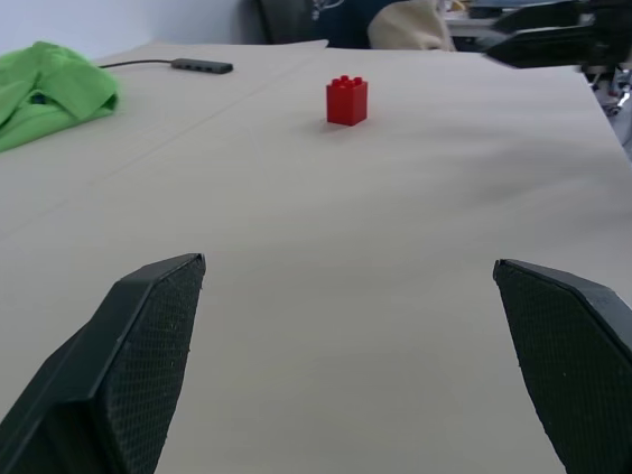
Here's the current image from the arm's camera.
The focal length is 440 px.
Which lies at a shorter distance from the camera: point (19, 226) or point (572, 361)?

Point (572, 361).

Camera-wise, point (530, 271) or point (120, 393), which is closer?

Point (120, 393).

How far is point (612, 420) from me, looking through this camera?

2.5 inches.

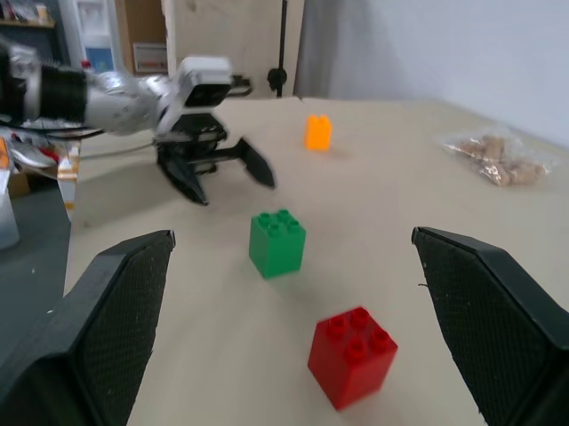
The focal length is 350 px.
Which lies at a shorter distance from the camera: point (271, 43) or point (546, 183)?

Point (546, 183).

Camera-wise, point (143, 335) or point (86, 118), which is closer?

Point (143, 335).

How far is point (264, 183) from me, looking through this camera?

14.5 inches.

